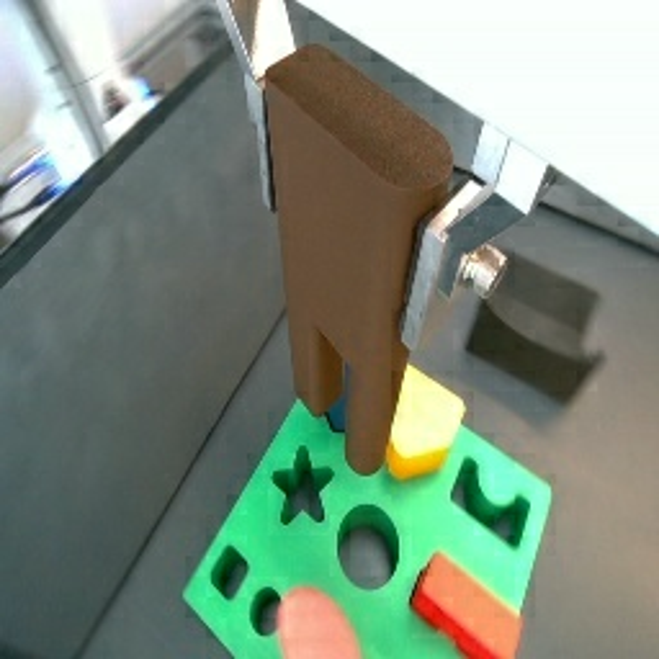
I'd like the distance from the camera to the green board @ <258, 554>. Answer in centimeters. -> About 33.9 cm.
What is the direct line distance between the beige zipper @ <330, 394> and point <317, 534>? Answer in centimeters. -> I'd need a view that shows the beige zipper, and this one doesn't.
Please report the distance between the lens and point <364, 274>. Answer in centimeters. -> About 13.2 cm.
